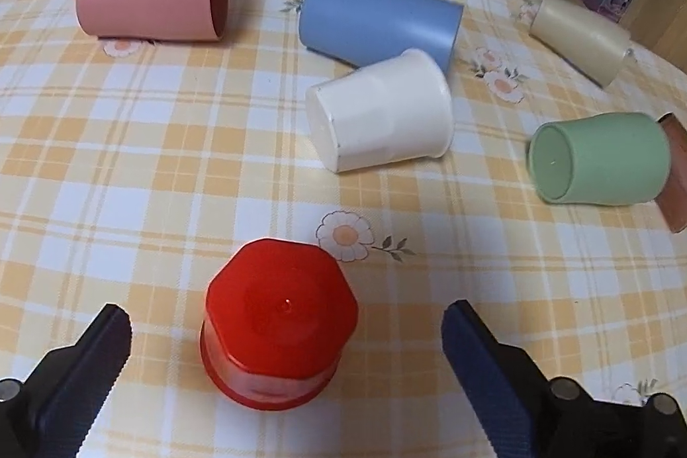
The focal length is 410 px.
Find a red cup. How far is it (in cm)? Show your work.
Location: (279, 327)
Edges: (204, 315), (351, 336)
Span in pixels = √((351 − 204)² + (336 − 315)²) = 148 px
Physical span ≈ 4.7 cm
Distance = focal length × physical span / span in pixels = 410 × 4.7 / 148 = 13.0 cm
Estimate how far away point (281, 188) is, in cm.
22.6
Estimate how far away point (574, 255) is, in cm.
22.0
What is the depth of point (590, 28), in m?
0.30
